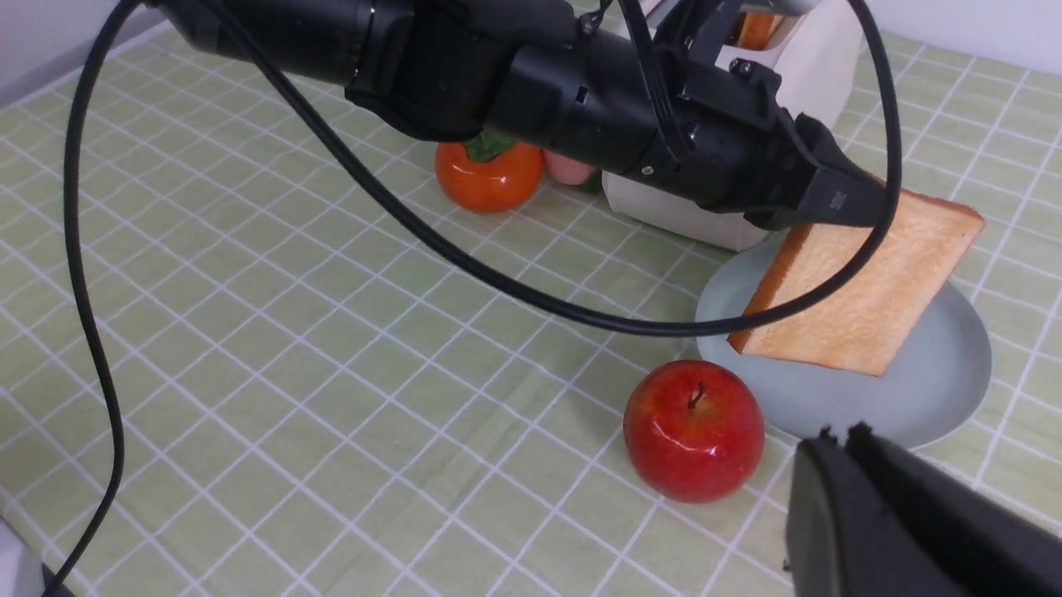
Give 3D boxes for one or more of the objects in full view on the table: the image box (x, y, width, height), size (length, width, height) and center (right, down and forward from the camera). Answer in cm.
1. red apple: [623, 360, 143, 143]; [7.1, 7.0, 7.3]; [9.3, 8.9, 43.4] cm

